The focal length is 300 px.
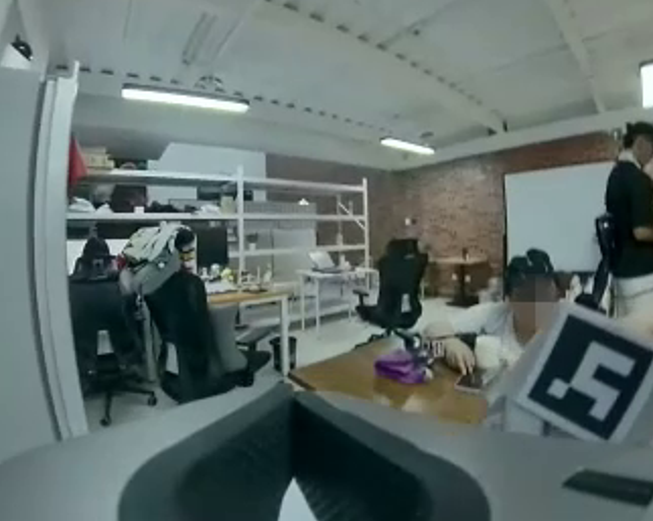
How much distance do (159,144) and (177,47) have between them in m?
1.708

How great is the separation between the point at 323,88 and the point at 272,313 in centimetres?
293.1

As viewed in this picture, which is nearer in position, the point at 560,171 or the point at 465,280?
the point at 560,171

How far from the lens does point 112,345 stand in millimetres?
1711

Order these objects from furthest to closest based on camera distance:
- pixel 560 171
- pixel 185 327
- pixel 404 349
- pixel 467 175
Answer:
pixel 467 175 > pixel 560 171 > pixel 185 327 > pixel 404 349

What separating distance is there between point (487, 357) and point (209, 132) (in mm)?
3920

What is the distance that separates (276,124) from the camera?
417.0 cm

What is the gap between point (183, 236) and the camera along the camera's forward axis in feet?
4.449

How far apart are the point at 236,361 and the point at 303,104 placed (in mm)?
3554

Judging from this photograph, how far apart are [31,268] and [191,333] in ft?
3.812

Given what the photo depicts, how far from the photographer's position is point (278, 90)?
337.1 cm

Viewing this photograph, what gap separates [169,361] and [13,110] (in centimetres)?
147.1

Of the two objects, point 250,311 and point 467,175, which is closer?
point 250,311

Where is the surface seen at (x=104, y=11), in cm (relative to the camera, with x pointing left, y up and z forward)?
(169.5, 193.3, 153.3)

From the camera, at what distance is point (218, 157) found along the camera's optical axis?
14.987ft

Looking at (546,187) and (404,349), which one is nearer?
(404,349)

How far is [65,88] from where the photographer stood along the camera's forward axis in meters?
0.362

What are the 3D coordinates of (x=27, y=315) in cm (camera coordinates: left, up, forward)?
(47.7, -10.4, 35.9)

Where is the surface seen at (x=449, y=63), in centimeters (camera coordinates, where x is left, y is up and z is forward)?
(-140.5, 211.4, 287.9)

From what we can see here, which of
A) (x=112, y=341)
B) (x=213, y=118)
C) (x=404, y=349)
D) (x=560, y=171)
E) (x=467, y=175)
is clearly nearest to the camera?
(x=404, y=349)

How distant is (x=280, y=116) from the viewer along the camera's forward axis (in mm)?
3888

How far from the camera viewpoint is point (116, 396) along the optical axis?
2015 mm

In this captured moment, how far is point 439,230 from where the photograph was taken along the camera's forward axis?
5.320m
